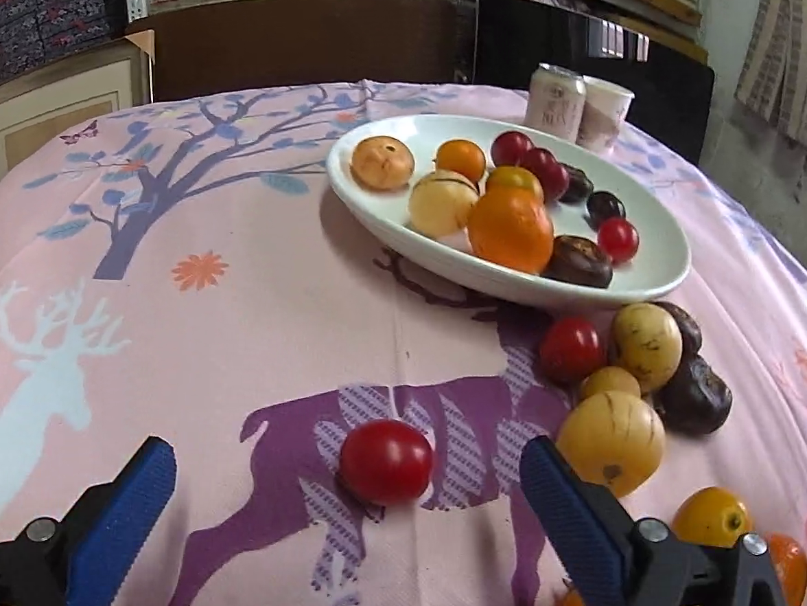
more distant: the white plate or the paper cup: paper cup
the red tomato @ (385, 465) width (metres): 0.03
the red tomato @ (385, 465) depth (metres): 0.13
